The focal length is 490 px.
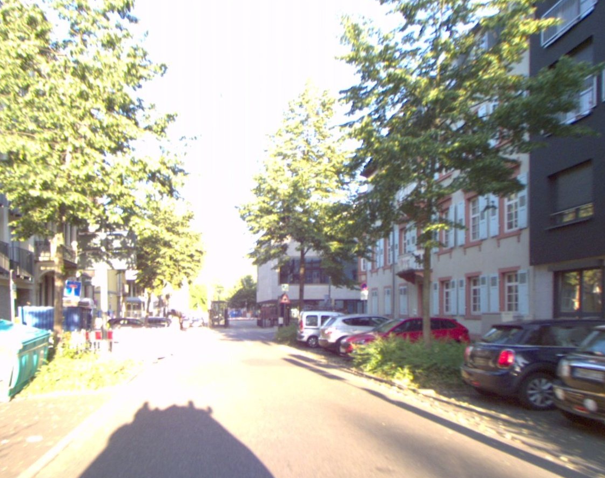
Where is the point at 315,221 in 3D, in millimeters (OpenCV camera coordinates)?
(467, -863, 29577)

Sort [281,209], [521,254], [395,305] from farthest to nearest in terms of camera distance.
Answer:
[395,305] > [281,209] > [521,254]

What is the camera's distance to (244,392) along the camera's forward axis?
10.1 meters

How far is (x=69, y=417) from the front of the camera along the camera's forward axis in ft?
24.4

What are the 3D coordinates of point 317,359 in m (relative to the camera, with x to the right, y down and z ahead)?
(0.47, 4.52, 18.15)

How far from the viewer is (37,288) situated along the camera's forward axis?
78.2ft

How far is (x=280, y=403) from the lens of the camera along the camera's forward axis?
8.89 metres

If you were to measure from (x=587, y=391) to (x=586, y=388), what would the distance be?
0.40 ft

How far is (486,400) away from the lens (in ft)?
30.7

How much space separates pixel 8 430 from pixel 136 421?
190 centimetres

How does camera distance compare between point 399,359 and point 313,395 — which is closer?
point 313,395

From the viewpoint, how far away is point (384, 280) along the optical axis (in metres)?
32.4

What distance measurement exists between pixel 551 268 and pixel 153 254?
19.4 m

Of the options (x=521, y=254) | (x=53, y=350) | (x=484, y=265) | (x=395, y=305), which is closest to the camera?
(x=53, y=350)

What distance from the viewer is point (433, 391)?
33.8ft

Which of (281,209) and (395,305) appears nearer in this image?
(281,209)

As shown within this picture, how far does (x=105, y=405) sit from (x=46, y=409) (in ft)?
3.44

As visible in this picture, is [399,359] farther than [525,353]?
Yes

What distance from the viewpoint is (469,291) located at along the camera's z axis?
22.3 m

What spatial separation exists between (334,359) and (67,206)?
11.4 meters

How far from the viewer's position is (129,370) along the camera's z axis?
12378 millimetres

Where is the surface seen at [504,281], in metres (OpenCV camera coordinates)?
(7.42, 1.75, 19.87)

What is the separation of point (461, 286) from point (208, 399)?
16.1 metres
